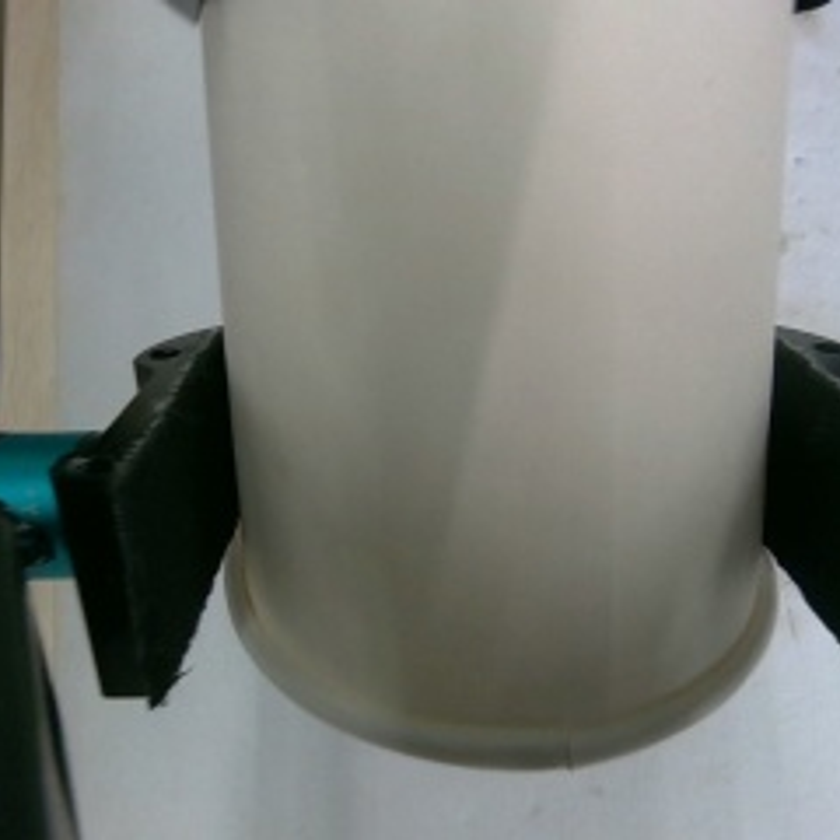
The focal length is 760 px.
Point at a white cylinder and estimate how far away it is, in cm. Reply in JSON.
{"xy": [495, 159], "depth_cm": 6.7}
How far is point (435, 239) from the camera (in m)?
0.069
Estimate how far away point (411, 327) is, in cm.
7.2
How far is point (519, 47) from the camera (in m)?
0.064
